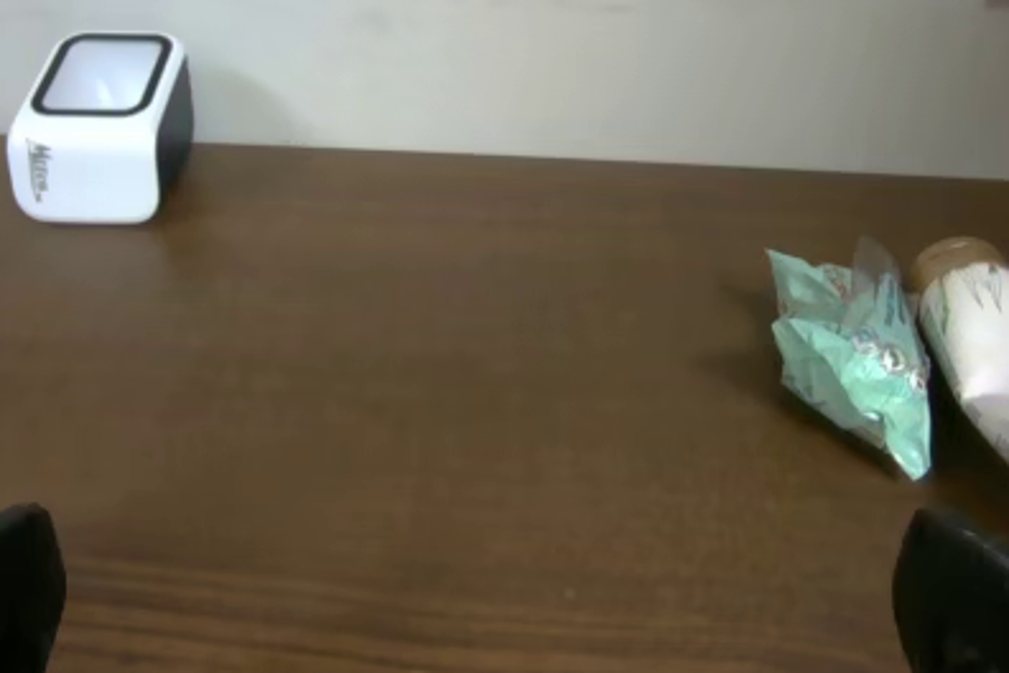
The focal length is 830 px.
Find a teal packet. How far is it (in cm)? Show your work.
Pixel: (844, 327)
Endpoints: (783, 372), (922, 354)
Size in pixels = sqrt((922 - 783)**2 + (372 - 354)**2) = 140 px
True size ~ 5.8 cm
Distance from the camera = focal length * true size / size in pixels = 830 * 5.8 / 140 = 34.4 cm
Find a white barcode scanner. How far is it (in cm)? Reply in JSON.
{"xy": [103, 121], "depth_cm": 49.7}
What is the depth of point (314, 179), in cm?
58.4
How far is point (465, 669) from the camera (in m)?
0.265
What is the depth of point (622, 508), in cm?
32.8
